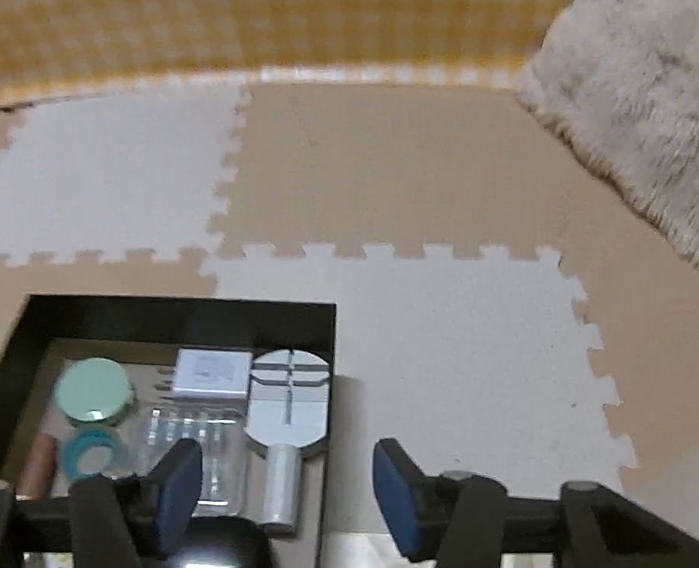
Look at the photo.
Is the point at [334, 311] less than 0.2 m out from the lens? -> no
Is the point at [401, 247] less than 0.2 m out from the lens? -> no
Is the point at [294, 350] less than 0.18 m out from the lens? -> no
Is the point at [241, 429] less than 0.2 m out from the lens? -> no
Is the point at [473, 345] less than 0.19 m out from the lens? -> no
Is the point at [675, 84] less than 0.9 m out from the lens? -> yes
